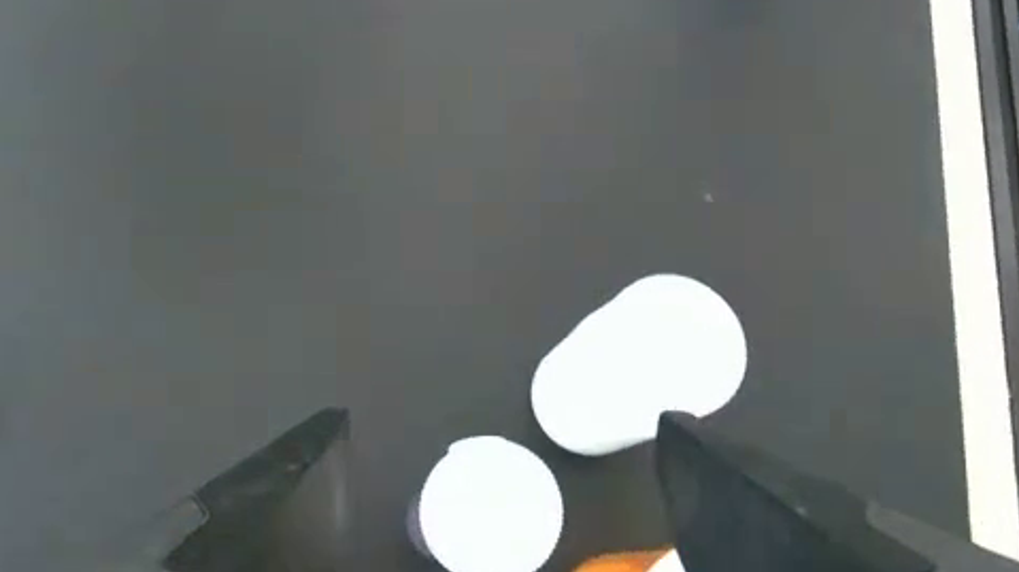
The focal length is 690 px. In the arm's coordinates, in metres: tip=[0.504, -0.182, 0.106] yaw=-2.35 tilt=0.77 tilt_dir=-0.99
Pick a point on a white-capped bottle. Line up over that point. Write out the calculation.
White-capped bottle: at (490, 509)
Spot straight below the gripper: (472, 468)
Error right in the picture ≈ 0.003 m
Error up in the picture ≈ -0.007 m
Picture right, in the arm's axes = (cos(yaw), sin(yaw)) = (cos(-2.35), sin(-2.35)) = (-0.703, -0.711)
Picture up, in the arm's axes = (-sin(yaw), cos(yaw)) = (0.711, -0.703)
Move = error right × picture right + error up × picture up = 0.003 × (-0.703, -0.711) + (-0.007) × (0.711, -0.703) = (-0.007, 0.003) m
Goal = tip + move = (0.504, -0.182) + (-0.007, 0.003) = (0.497, -0.179) m
Distance to move = √((-0.007)² + 0.003²) = 0.008 m
Lined up before the move (within 0.02 m)? 0.008 < 0.02, so yes
